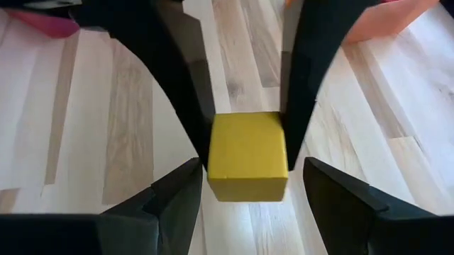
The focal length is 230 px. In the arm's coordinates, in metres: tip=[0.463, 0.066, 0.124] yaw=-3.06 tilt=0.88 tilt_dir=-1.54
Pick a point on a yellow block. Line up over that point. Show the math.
Yellow block: pixel (248, 168)
Spot straight below the gripper: (252, 167)
Gap right in the picture ≈ -0.005 m
Gap up in the picture ≈ -0.010 m
Picture right, in the arm's axes = (cos(yaw), sin(yaw)) = (cos(-3.06), sin(-3.06)) = (-0.997, -0.082)
Picture up, in the arm's axes = (-sin(yaw), cos(yaw)) = (0.082, -0.997)
Move = gap right · picture right + gap up · picture up = -0.005 · (-0.997, -0.082) + (-0.010) · (0.082, -0.997) = (0.004, 0.010) m
Goal = tip + move = (0.463, 0.066) + (0.004, 0.010) = (0.467, 0.076) m
Length of the move = √(0.004² + 0.010²) = 0.011 m
Lined up before the move (within 0.02 m)? 0.011 < 0.02, so yes
